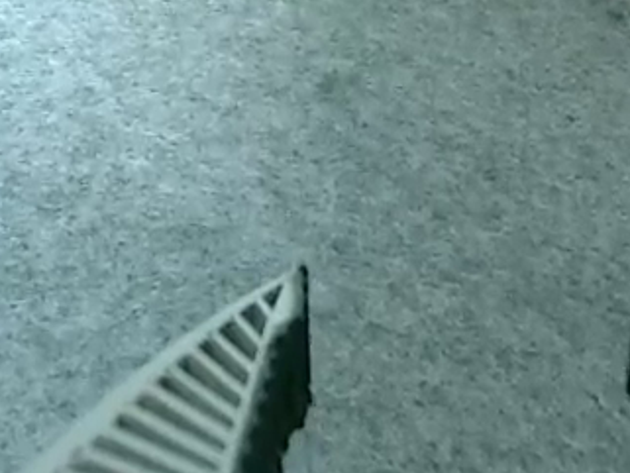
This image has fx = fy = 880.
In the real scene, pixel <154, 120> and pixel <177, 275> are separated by 7.2 centimeters, point to point.
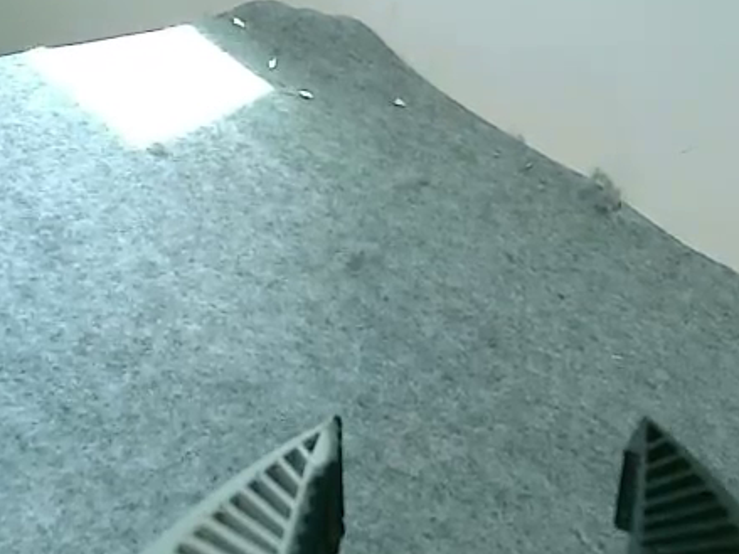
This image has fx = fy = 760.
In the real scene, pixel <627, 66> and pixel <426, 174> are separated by 15.8 centimeters, point to point.
